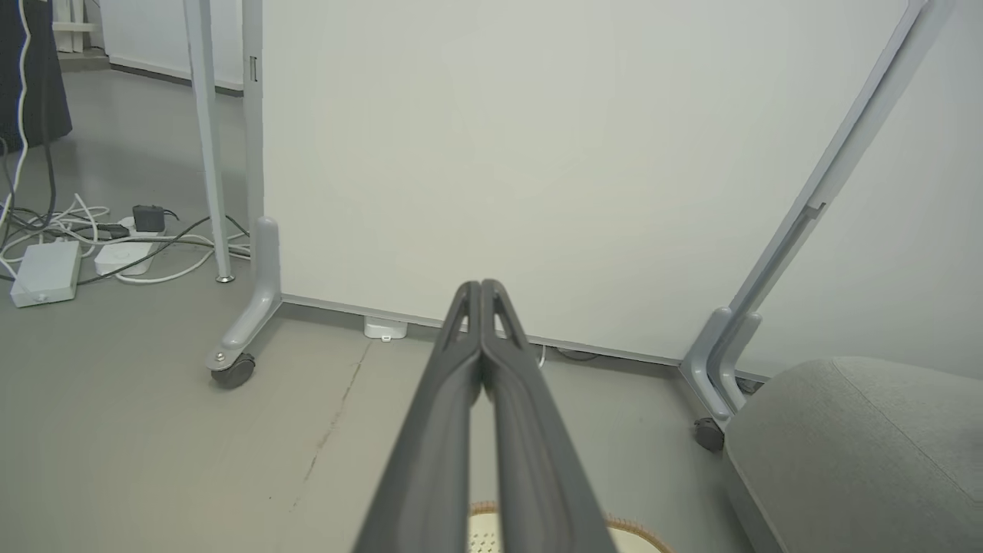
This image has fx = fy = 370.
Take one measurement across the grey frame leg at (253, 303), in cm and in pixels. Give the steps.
Physical size ≈ 24.4 cm
Opposite edges: (231, 365), (278, 235)
Size in the image = √((278 − 231)² + (365 − 235)²) = 138 px
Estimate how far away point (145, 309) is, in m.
0.738
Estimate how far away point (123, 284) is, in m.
0.780
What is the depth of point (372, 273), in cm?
74.4
